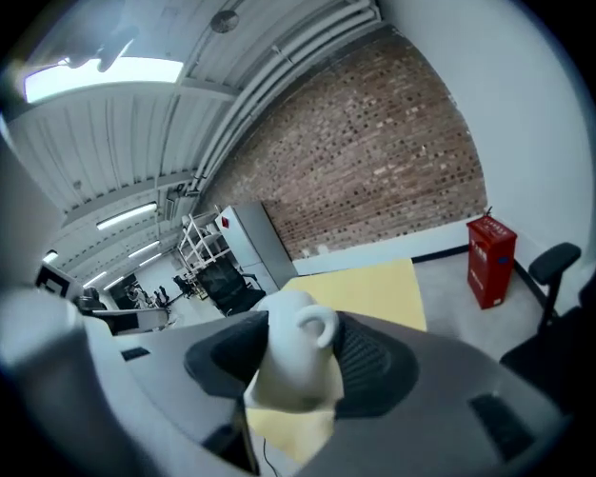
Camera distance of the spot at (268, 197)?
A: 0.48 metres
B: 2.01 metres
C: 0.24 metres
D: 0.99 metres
B
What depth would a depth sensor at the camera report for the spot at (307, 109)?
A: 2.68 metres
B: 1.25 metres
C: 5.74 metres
B
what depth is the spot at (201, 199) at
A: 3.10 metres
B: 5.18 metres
A
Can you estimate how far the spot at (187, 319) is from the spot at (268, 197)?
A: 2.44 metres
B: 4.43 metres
B
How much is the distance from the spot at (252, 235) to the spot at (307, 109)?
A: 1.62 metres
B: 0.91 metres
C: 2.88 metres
A
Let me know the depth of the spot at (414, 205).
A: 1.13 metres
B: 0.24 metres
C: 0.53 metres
A
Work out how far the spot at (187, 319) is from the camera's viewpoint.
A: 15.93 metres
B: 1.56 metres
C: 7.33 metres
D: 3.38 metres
D
